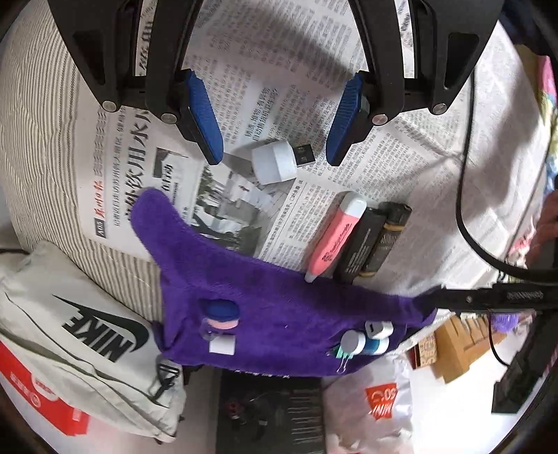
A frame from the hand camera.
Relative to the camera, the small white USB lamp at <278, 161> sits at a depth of 4 in.
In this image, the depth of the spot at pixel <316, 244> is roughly 7 in.
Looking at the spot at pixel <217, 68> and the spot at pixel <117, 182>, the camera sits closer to the spot at pixel <217, 68>.
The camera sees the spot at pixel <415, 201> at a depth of 6 in.
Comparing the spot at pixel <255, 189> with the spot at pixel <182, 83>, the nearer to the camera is the spot at pixel <182, 83>.
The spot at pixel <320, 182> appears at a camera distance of 6 in.
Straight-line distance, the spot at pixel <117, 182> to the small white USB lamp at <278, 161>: 5 in.
